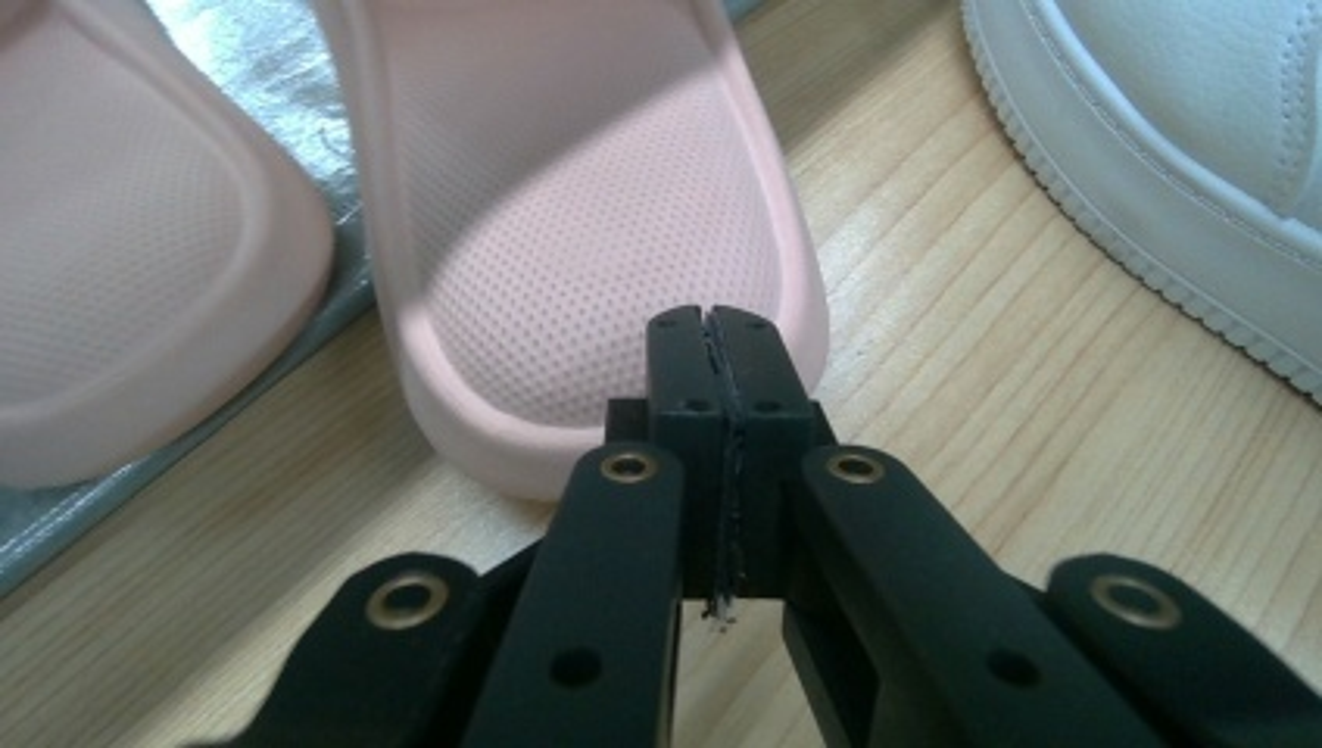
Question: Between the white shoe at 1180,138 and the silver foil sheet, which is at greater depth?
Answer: silver foil sheet

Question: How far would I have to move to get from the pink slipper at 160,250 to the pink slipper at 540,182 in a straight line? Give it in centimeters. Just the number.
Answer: 7.7

